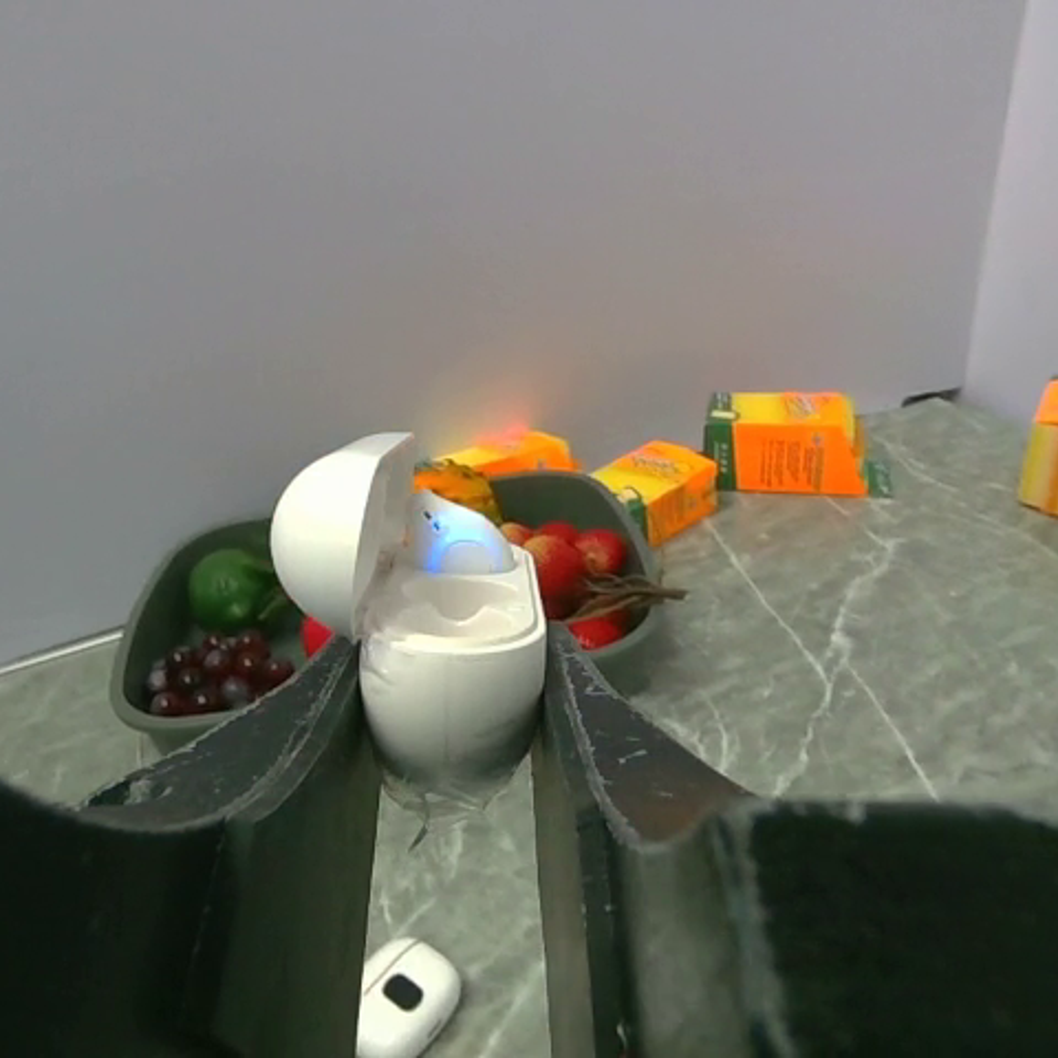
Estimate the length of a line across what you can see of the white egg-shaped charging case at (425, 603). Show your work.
Actual span ≈ 4.7 cm
Edge pixels: (337, 451), (517, 762)
Span in pixels = √((517 - 337)² + (762 - 451)²) = 359 px
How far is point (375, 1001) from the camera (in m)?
0.37
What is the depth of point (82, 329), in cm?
61.9
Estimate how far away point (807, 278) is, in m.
0.82
